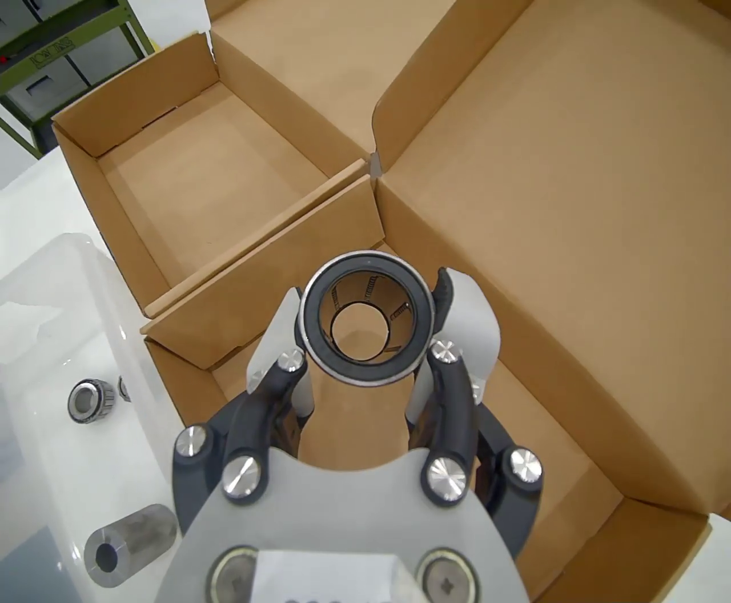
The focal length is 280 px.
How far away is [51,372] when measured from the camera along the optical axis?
0.255 meters

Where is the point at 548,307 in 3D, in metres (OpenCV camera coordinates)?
(0.121, 0.011, 0.164)

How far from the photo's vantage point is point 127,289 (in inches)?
7.86

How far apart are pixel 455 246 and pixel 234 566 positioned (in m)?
0.191

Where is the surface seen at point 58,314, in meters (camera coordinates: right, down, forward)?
(-0.256, 0.023, 0.225)

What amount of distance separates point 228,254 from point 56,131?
302mm

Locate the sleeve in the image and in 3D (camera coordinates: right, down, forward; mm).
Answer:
(128, 544), at (-146, 167, 161)

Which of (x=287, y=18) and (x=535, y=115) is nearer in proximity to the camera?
(x=535, y=115)

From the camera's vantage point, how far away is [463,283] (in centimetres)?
10.5

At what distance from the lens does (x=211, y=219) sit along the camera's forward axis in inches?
11.67

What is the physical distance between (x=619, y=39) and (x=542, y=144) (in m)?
0.073

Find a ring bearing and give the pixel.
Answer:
(89, 402)

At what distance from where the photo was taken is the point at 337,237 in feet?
0.756

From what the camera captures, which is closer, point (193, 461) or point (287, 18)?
point (193, 461)

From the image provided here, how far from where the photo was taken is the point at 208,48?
337 millimetres

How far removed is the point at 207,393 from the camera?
0.211 m

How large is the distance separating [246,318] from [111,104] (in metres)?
0.334

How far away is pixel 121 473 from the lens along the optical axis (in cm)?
21.9
